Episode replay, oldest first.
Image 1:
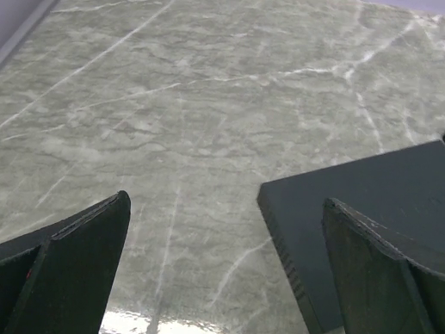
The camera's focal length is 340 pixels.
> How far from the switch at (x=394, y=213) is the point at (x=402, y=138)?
4.0 inches
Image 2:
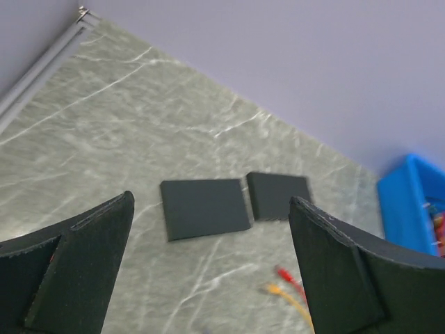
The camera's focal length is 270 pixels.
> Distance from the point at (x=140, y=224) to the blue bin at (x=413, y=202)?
25.1 inches
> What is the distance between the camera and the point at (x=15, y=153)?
15.6 inches
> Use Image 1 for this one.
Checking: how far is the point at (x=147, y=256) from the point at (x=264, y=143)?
5.1 inches
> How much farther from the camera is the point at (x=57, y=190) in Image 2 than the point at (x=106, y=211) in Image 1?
10.9 inches
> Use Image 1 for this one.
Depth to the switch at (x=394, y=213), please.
8.9 inches
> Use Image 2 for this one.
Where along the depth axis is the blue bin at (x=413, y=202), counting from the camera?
25.8 inches
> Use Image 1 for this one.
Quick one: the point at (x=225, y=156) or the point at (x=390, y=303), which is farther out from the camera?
the point at (x=225, y=156)
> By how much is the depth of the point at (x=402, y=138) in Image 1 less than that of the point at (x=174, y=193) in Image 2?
6.5 inches
